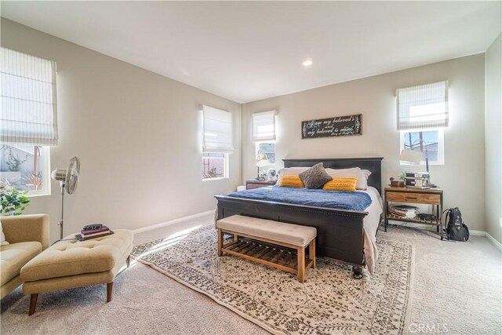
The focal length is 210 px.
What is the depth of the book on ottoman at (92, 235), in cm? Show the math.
Endpoints: (75, 238), (113, 233)
True size ≈ 38.7 cm
Apparent size = √((113 - 75)² + (238 - 233)²) = 38 px
Distance from the camera = focal length × true size / apparent size = 210 × 38.7 / 38 = 213.9 cm
